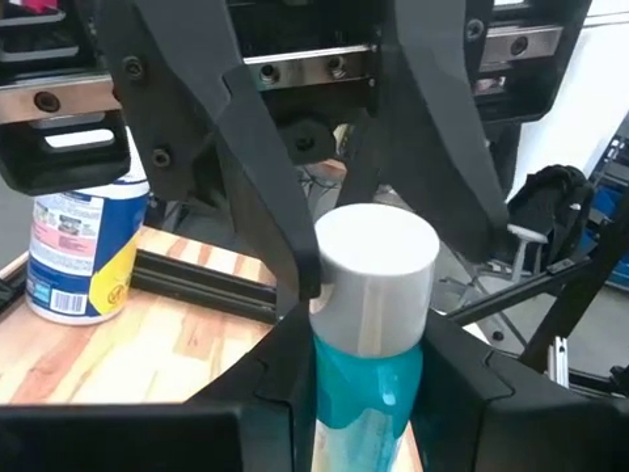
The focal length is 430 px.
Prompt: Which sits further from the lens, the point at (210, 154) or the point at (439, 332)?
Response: the point at (210, 154)

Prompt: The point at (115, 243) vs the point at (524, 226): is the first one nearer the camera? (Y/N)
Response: Y

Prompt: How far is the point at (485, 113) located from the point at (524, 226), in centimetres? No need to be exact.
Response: approx. 281 cm

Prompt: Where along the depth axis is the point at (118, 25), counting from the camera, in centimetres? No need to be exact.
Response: approx. 9 cm

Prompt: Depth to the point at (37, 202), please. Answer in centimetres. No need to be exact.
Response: approx. 43 cm

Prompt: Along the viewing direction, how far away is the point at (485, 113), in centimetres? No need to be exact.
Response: approx. 15 cm

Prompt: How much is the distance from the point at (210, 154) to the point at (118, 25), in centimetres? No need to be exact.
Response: approx. 3 cm

